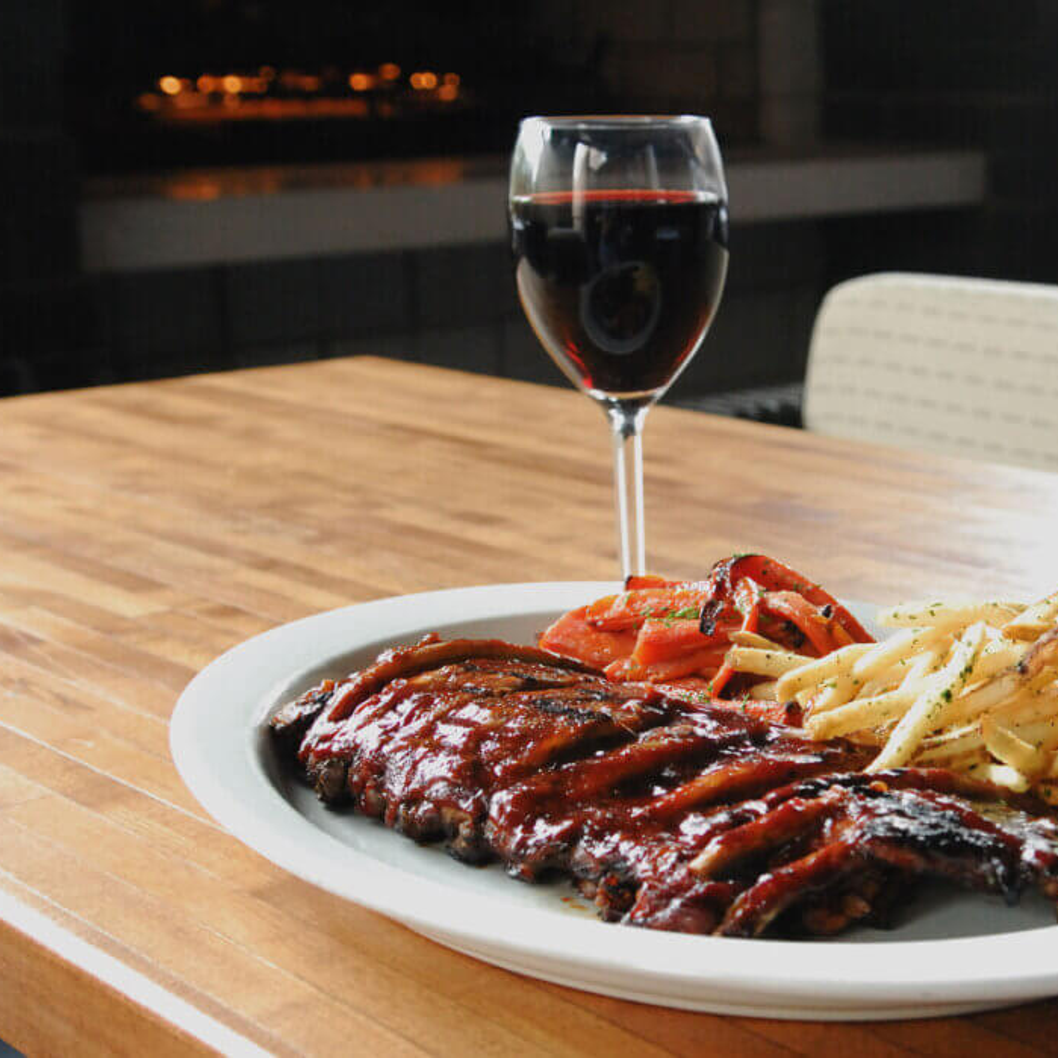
Query: The wine glass or the pile of shoestring french fries, farther from camera?
Result: wine glass
Query: If you stretched a string from the white oval plate @ <728, 973> straight to the glazed rib @ <666, 799>, how long would it be in cm? No need to be exact. Number only.
Result: 9
Query: Could you tell me whether the wine glass would fit into a gap 9.9 cm wide? (yes/no)
Result: Yes.
Query: From the camera, how far is the glazed rib in cm? No need to be exact. Number only.
Result: 75
